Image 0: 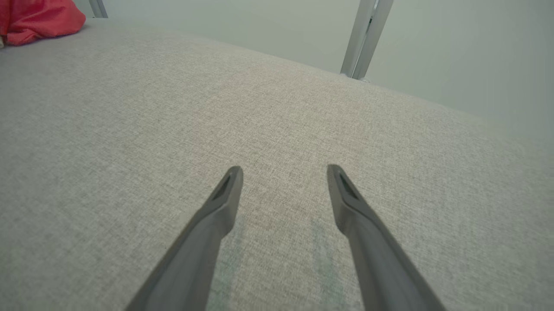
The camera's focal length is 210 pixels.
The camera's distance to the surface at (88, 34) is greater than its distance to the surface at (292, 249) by 20.6 centimeters.
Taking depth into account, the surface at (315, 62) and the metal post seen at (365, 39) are 13.8 centimeters apart.
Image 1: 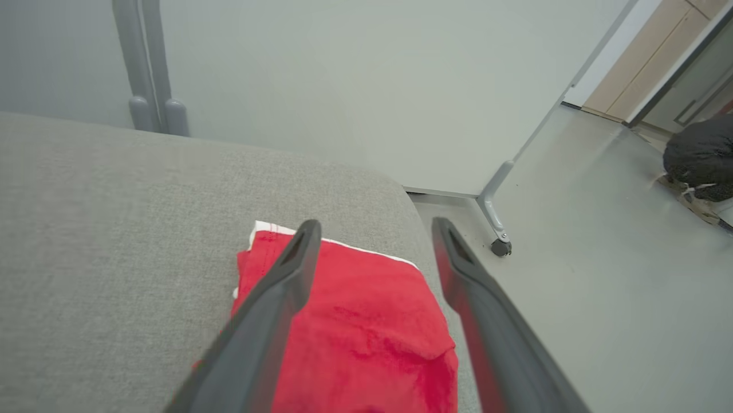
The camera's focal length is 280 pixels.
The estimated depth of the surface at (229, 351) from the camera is 6.0 centimeters.
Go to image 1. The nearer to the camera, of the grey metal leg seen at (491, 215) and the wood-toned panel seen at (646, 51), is the grey metal leg.
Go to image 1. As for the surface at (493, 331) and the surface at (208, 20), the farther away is the surface at (208, 20).
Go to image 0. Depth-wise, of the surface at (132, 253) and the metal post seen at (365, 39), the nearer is the surface at (132, 253).
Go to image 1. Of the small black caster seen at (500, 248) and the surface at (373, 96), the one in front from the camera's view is the surface at (373, 96).
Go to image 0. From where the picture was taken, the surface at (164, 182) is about 13.7 centimeters away.
